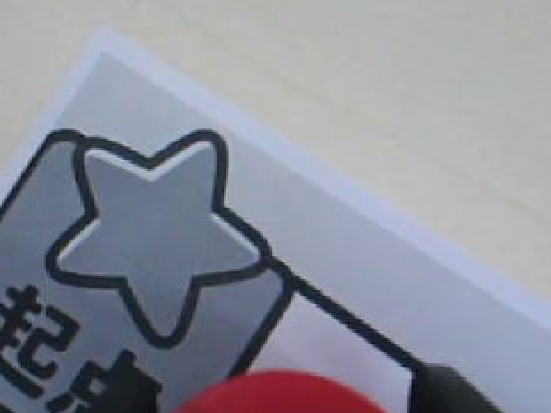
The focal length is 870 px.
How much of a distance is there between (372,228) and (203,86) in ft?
0.131

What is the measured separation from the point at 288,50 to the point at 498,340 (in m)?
0.063

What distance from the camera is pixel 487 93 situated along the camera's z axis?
15.5 cm

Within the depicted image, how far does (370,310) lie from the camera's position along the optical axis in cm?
15.1

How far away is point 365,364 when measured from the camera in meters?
0.150

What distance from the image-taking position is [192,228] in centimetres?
15.5

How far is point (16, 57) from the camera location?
0.162 m

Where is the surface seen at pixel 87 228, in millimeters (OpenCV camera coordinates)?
(-34, 4, 157)

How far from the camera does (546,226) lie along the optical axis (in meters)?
0.151

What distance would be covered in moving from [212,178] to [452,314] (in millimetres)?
48

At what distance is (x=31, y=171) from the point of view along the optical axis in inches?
6.26

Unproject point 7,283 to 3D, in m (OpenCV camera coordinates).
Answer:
(-0.048, 0.014, 0.156)

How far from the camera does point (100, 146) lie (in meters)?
0.159

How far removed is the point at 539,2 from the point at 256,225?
0.207 feet

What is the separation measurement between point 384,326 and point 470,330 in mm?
14

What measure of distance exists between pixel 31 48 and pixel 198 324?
0.060 m

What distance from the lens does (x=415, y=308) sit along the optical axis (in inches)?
5.93

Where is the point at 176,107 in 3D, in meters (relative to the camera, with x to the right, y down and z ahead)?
(-0.018, -0.018, 0.159)
